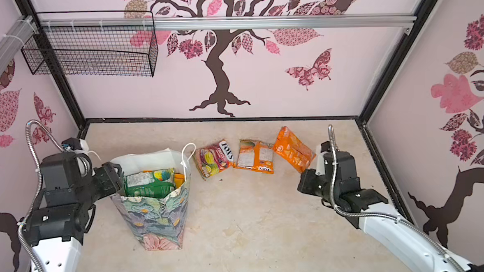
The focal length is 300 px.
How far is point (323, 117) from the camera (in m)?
1.25
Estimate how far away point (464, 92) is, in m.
0.80
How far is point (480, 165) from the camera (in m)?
0.75
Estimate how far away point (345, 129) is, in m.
1.21
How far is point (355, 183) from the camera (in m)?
0.66
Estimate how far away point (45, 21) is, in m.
0.93
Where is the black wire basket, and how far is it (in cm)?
(79, 42), 96.1 cm
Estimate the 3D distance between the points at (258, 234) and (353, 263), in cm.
28.2
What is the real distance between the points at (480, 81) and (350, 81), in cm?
45.1
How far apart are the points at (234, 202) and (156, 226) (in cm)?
30.7
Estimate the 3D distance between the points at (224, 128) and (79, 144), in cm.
66.4
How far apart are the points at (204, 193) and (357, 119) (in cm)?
74.4
